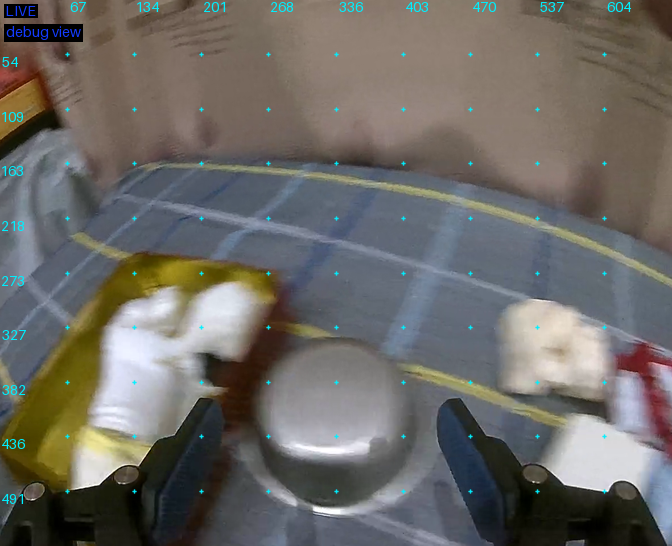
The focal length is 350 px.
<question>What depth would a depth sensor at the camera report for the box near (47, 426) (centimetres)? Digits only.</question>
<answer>20.7</answer>
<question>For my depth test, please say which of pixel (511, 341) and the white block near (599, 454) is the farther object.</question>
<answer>pixel (511, 341)</answer>
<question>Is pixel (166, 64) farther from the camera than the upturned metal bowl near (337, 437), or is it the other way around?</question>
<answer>pixel (166, 64)</answer>
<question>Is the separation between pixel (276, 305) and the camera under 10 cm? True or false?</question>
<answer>False</answer>
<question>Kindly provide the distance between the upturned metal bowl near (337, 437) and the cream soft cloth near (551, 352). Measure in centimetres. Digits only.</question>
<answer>16.5</answer>
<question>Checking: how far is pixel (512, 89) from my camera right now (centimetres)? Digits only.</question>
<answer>30.1</answer>
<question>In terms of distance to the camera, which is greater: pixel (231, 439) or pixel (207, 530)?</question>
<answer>pixel (231, 439)</answer>
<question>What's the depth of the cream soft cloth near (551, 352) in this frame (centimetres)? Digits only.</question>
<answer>21.6</answer>
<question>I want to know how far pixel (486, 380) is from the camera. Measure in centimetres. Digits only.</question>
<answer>23.5</answer>
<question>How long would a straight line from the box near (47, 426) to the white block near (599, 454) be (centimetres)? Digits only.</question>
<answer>41.9</answer>
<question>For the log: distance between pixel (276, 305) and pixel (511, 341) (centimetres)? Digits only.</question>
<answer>18.0</answer>
